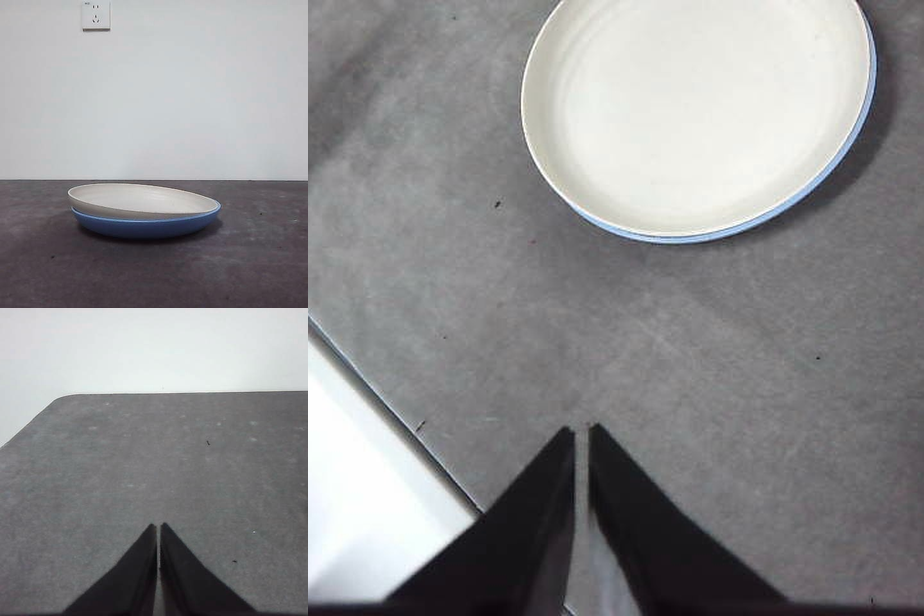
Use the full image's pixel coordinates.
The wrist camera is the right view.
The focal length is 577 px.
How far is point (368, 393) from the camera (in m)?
0.396
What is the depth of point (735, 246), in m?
0.334
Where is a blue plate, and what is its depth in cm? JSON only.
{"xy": [856, 121], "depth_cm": 30.3}
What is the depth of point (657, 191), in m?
0.352
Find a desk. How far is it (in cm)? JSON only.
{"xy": [696, 374], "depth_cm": 32.2}
